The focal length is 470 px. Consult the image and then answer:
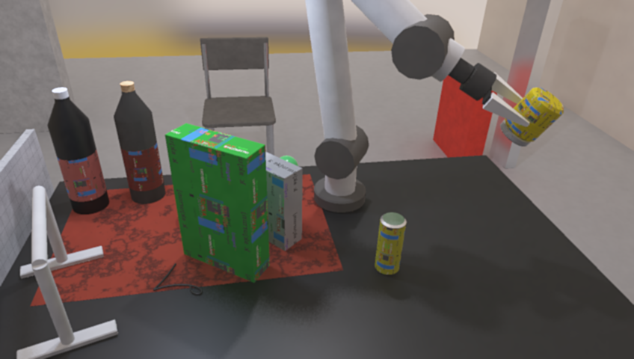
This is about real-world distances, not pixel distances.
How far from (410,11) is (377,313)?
597mm

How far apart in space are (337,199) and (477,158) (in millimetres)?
548

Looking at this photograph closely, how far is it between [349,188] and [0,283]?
815 millimetres

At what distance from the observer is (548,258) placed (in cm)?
107.1

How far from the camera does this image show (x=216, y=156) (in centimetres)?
85.6

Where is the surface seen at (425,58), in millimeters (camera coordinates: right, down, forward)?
(210, -234, 906)

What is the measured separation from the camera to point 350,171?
1132 mm

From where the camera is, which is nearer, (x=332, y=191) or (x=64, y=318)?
(x=64, y=318)

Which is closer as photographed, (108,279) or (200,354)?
(200,354)

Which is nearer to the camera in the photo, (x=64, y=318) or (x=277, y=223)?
(x=64, y=318)

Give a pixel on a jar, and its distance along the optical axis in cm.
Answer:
[537,115], 91.5 cm

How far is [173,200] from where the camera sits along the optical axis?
1229 mm

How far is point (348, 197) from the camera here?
47.33 inches

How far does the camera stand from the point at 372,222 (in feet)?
3.842

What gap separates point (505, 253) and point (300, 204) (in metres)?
0.488

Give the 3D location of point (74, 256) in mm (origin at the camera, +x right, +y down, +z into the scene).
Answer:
(-529, 167, 1018)

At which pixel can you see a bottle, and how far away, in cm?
[77, 155], 108.5 cm

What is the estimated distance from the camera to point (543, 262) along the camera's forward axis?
105.7 cm

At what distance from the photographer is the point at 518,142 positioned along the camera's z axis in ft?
3.153
